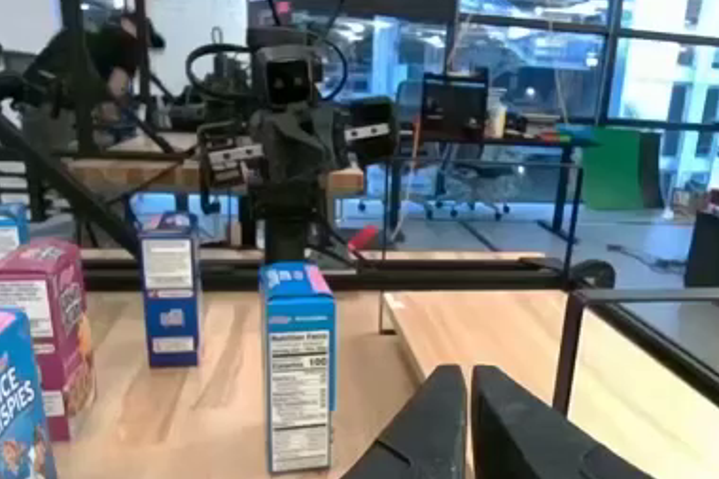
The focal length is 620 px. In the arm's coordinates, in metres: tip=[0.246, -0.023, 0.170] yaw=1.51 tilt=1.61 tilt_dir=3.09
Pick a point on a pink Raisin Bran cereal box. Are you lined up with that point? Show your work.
Pink Raisin Bran cereal box: at (31, 281)
Going straight down, the gripper lands: below the image
Error right in the image: about -0.246 m
Error up in the image: about 0.262 m
Image right, in the arm's axes = (cos(yaw), sin(yaw)) = (cos(1.51), sin(1.51)) = (0.061, 0.998)
Image up, in the arm's axes = (-sin(yaw), cos(yaw)) = (-0.998, 0.061)
Move = error right * image right + error up * image up = -0.246 * (0.061, 0.998) + 0.262 * (-0.998, 0.061) = (-0.276, -0.230) m
Target = tip + move = (0.246, -0.023) + (-0.276, -0.230) = (-0.030, -0.253) m
Length of the move = sqrt((-0.276)^2 + (-0.230)^2) = 0.359 m
Lined up (within 0.02 m)? 0.359 >= 0.02, so no
